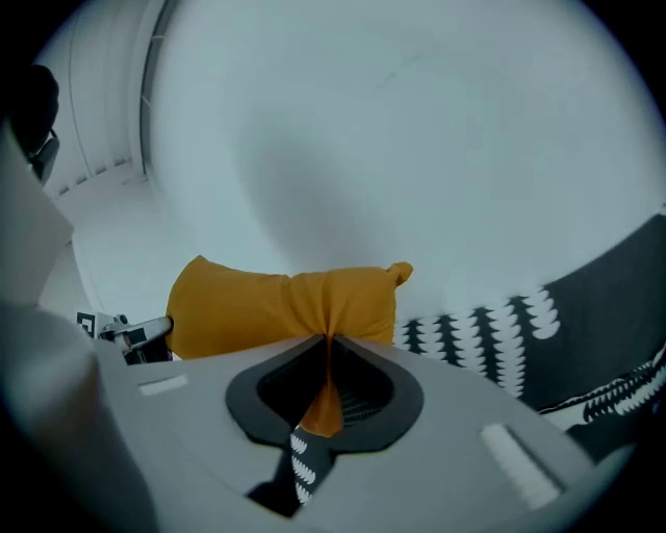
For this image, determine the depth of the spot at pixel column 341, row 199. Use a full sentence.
In this image, the depth of the spot at pixel column 341, row 199 is roughly 0.263 metres.
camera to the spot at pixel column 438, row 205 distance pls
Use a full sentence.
In this image, the depth of the spot at pixel column 438, row 205 is roughly 0.191 metres.
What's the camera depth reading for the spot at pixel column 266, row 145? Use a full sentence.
The camera depth at the spot at pixel column 266, row 145 is 0.271 metres.
